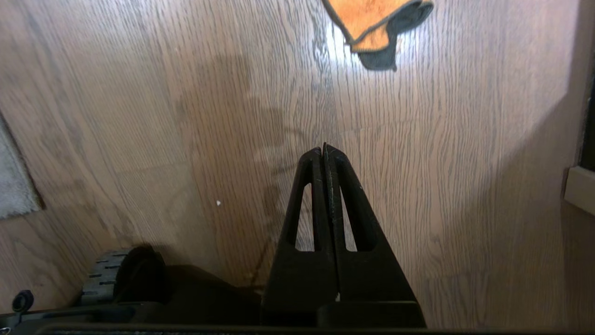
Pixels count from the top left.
viewer distance to point x=173, y=151: 49cm
true distance point x=279, y=42 to point x=173, y=151: 24cm
measured depth of point x=134, y=177: 51cm
point x=270, y=63 / point x=134, y=177 distance: 30cm
measured depth of point x=39, y=174: 51cm
point x=411, y=123 depth from viewpoint: 47cm
camera depth of point x=279, y=42: 44cm
sensor-to-point x=270, y=63 distance: 45cm
